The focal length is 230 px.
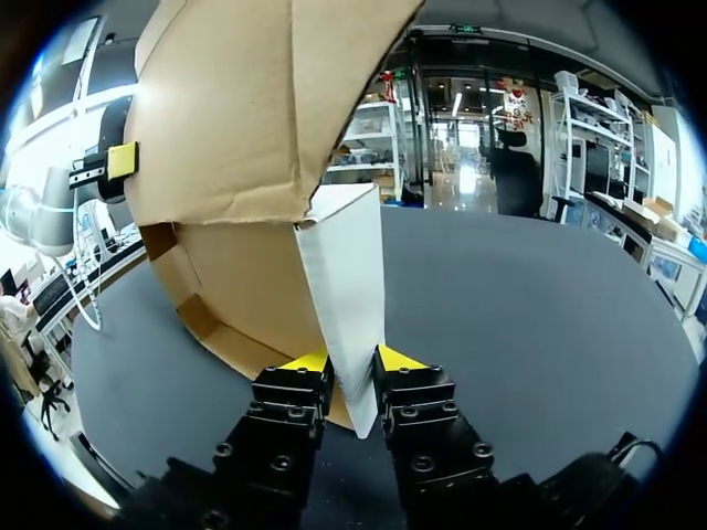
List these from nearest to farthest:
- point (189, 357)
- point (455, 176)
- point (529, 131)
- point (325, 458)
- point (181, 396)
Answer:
point (325, 458) < point (181, 396) < point (189, 357) < point (529, 131) < point (455, 176)

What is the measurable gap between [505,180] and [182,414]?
6.187 feet

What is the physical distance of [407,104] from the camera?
2153 millimetres

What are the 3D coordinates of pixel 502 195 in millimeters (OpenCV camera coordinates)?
(1036, -493, 1363)

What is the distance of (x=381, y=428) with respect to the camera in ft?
0.39

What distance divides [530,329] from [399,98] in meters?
2.76

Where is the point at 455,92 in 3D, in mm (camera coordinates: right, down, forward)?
(1776, -3088, 3007)

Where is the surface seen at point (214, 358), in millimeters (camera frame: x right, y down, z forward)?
(-134, 89, 180)

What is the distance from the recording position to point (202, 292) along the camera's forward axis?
0.20 metres

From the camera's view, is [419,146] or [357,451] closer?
[357,451]

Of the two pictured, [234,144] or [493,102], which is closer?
[234,144]

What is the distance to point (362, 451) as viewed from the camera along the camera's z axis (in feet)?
0.35

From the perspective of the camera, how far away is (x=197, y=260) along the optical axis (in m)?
0.18

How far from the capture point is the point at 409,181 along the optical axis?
2.54m

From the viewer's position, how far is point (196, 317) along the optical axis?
0.21m

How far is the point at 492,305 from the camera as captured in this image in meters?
0.21

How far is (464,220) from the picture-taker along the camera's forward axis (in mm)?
437

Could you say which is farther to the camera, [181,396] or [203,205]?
[181,396]

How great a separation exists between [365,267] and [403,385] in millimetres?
44

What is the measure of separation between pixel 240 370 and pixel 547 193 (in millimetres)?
3053

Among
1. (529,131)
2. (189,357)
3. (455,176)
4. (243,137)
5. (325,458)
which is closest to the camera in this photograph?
(243,137)

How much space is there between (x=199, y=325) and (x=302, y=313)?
160mm

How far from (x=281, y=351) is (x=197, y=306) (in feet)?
0.40
